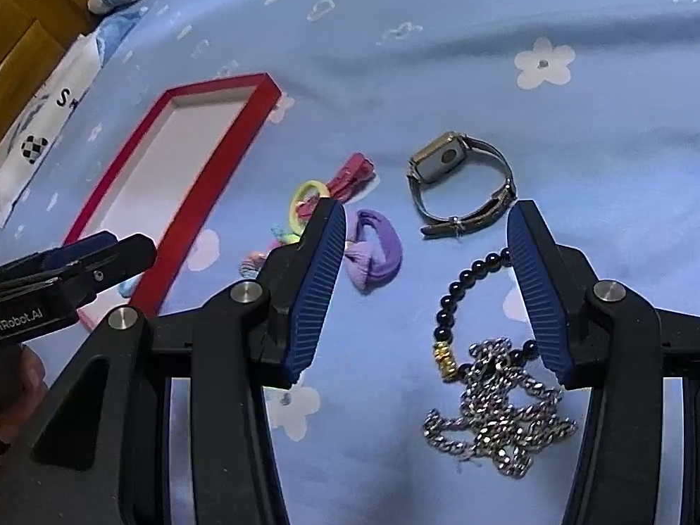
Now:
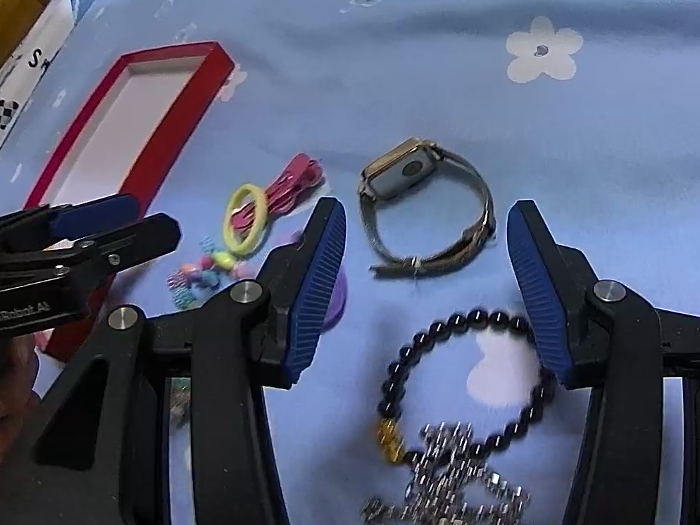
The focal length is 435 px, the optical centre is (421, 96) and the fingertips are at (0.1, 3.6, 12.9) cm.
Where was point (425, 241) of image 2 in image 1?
[462, 205]
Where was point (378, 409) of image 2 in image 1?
[434, 335]
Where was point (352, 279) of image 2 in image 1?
[405, 242]
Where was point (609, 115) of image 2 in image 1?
[597, 106]
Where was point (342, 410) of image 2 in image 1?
[403, 342]
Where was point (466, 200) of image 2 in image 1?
[492, 176]
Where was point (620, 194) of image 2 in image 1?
[607, 159]
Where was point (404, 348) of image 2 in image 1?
[453, 284]
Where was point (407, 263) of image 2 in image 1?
[450, 222]
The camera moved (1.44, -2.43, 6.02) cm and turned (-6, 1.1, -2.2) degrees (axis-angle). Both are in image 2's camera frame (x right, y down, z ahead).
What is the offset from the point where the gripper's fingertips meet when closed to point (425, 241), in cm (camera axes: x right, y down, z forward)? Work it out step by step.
In image 1: (462, 205)
Lens distortion: small
Without the rotation = (462, 205) rotated by (6, -1.1, 2.2) degrees = (450, 159)
Shift in y = 159 - 241 = -82 px
Pixels from centre = 159 - 96 = 63 px
Depth = (focal length · move down - pixels from centre · move ahead) / shift = (435 · (-2.43) - 63 · 6.02) / (-82) = (-1057.05 - 379.26) / (-82) = -1436.31 / (-82) = 17.5 cm
Right of the camera ≈ 0.2 cm
Down from the camera ≈ 6.1 cm
Offset = (right, down, depth) - fingertips = (0.2, 6.1, 17.5) - (0.1, 3.6, 12.9) = (0.1, 2.5, 4.6) cm
Between the fingers? no
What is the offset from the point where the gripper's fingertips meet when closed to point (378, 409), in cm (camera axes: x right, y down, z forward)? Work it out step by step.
In image 1: (434, 335)
Lens distortion: too large to triangulate
Depth by eye ≈ 13.0 cm
Right of the camera ≈ -1.6 cm
Down from the camera ≈ 11.6 cm
Offset = (right, down, depth) - fingertips = (-1.6, 11.6, 13.0) - (0.1, 3.6, 12.9) = (-1.7, 8.0, 0.1) cm
Between the fingers? no
